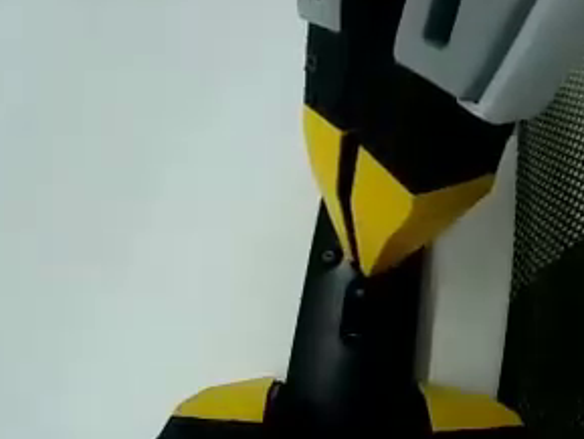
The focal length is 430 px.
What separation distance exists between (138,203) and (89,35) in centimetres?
15.1

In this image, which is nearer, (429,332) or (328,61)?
(328,61)

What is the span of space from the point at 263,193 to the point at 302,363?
68 mm

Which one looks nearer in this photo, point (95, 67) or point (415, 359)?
point (415, 359)

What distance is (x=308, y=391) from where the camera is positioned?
119 millimetres

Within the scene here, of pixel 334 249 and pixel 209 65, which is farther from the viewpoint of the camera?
pixel 209 65

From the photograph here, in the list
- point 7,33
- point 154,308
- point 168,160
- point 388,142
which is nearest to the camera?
point 388,142

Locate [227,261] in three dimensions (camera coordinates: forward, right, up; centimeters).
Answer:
(15.3, -2.3, -1.5)

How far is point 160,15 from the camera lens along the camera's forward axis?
241mm

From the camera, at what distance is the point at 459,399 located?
0.091 metres

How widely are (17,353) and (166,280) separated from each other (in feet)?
0.248

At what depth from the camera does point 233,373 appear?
0.436 feet

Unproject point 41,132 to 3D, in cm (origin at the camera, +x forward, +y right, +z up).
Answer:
(20.1, -13.8, 4.2)

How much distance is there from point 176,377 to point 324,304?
56 mm

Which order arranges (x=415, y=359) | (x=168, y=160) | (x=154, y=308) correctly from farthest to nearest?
1. (x=168, y=160)
2. (x=154, y=308)
3. (x=415, y=359)

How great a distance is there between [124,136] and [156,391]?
0.383ft

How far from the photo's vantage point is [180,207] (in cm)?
16.6

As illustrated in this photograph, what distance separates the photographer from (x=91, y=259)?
0.523ft

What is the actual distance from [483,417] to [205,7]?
254 mm

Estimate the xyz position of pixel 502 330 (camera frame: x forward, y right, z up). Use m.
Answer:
(0.128, 0.069, -0.039)

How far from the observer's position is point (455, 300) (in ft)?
0.443

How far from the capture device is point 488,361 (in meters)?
0.123

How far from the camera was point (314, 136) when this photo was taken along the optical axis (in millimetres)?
115
